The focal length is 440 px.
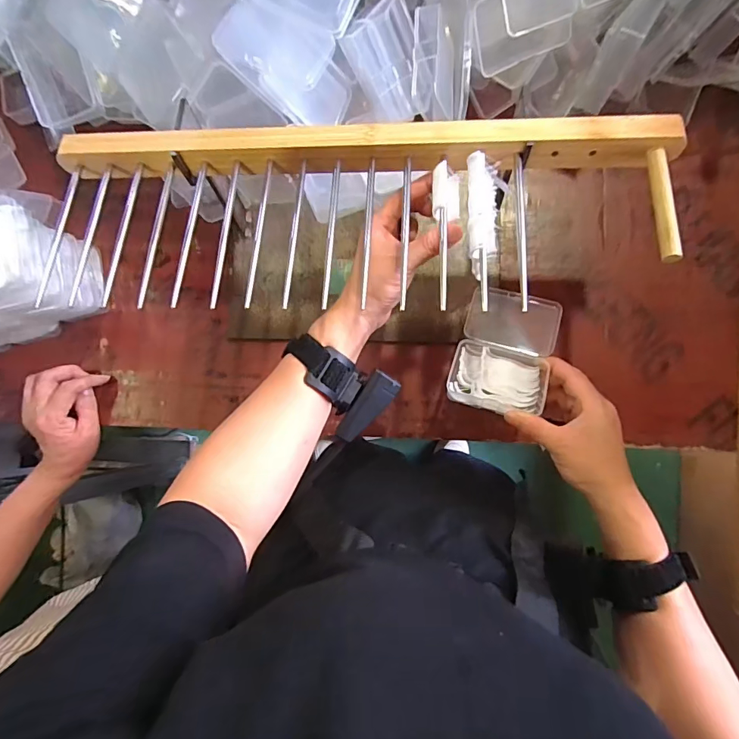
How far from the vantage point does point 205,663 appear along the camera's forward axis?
18.1cm

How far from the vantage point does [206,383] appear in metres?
0.50

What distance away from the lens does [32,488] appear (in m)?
0.48

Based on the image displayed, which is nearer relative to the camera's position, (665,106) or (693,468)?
(665,106)

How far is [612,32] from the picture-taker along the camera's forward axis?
0.39 metres

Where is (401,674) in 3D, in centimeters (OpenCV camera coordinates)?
(1.3, 12.7, 18.5)

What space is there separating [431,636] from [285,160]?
34.5 centimetres

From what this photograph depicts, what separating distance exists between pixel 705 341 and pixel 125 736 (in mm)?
550

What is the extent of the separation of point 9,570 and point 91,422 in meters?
0.17

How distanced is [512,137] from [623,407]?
0.29 m

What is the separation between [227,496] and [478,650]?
19.2 centimetres

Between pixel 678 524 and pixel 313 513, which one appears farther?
pixel 678 524

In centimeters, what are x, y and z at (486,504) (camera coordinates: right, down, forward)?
(11.0, 12.7, 41.7)

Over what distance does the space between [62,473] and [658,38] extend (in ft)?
2.45

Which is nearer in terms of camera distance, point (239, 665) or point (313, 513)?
point (239, 665)

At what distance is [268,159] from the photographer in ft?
1.18

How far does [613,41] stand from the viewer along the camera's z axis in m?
0.39

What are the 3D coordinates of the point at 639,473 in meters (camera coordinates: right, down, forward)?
(0.844, 0.325, 1.389)

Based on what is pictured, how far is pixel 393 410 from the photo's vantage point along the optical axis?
481 mm

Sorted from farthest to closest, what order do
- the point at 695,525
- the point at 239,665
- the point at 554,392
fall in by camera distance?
the point at 695,525 > the point at 554,392 > the point at 239,665

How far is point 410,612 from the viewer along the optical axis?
22.0cm

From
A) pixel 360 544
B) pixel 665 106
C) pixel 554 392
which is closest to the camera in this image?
pixel 360 544

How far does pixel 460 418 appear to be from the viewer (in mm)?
467
